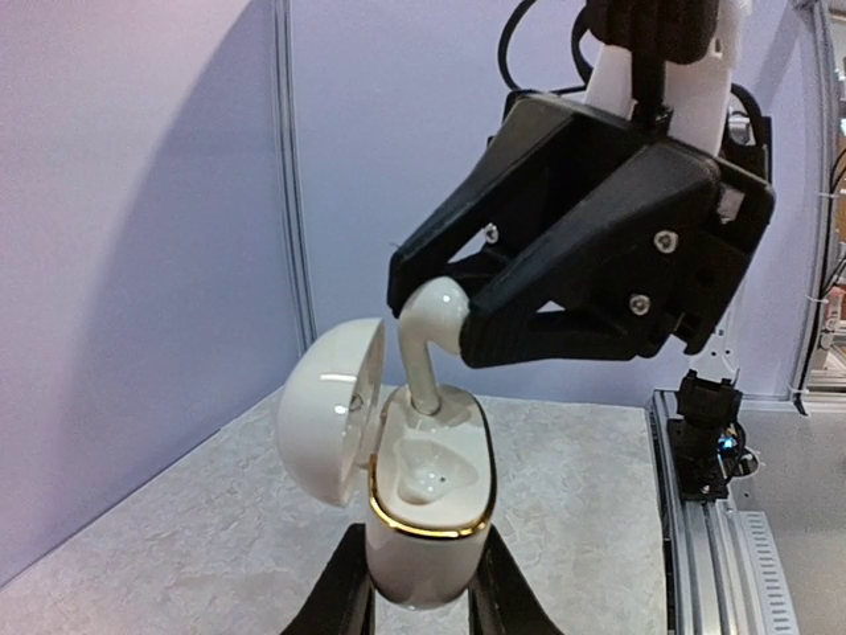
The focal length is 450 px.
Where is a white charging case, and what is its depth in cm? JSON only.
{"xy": [419, 523], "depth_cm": 6.4}
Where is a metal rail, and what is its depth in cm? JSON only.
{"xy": [701, 529], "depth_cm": 42.0}
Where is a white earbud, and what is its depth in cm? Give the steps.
Position in the image: (431, 335)
Endpoints: (414, 401), (441, 278)
Apparent size = √((441 - 414)² + (401 - 278)²) = 126 px
True size ≈ 2.6 cm
Distance = focal length × true size / apparent size = 450 × 2.6 / 126 = 9.3 cm
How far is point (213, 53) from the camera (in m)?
0.660
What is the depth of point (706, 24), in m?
0.085
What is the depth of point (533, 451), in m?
0.629
